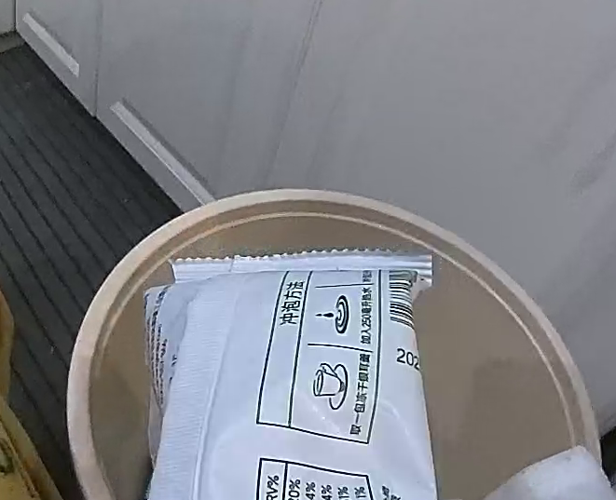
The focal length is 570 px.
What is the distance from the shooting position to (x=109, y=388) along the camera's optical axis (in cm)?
24.6

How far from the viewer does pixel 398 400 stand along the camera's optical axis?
0.348 feet

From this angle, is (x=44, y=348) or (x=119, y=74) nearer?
(x=44, y=348)

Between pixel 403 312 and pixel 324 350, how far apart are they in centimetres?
2.0

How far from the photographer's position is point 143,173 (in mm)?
956

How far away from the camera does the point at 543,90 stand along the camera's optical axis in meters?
0.384

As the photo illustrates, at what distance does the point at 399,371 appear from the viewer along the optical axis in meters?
0.110

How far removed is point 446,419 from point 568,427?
11.8cm

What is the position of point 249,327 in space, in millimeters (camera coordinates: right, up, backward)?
(-12, -16, -117)

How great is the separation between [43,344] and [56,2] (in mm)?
666

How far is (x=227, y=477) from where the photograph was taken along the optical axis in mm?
90

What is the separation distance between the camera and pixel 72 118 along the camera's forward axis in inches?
40.75

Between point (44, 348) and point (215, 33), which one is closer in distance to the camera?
point (215, 33)

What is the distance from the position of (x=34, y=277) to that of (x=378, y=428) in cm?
79.2

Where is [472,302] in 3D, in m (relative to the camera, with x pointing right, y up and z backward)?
(0.101, -0.030, -0.343)

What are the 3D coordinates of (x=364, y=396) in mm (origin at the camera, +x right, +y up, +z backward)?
(11, -27, -105)

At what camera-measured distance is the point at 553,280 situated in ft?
1.416

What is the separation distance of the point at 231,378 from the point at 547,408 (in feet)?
0.835

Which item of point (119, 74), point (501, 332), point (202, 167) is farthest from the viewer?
point (119, 74)

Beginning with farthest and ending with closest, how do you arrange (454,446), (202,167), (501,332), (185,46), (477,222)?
1. (202,167)
2. (185,46)
3. (477,222)
4. (454,446)
5. (501,332)

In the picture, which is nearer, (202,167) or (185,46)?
(185,46)

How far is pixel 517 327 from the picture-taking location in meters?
0.325

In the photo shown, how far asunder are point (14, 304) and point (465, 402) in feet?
2.110
